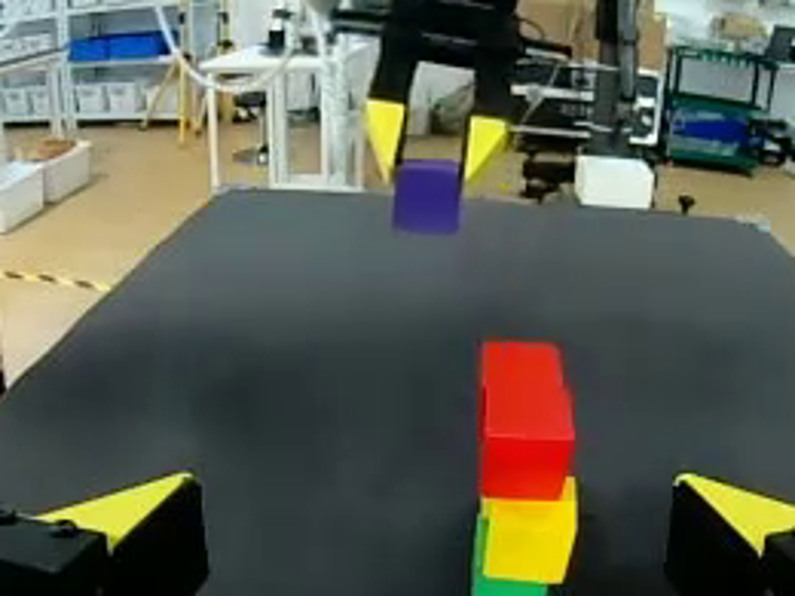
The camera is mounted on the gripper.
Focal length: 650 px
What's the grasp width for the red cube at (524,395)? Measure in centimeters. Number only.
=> 3.2
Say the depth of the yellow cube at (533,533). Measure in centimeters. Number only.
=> 20.8
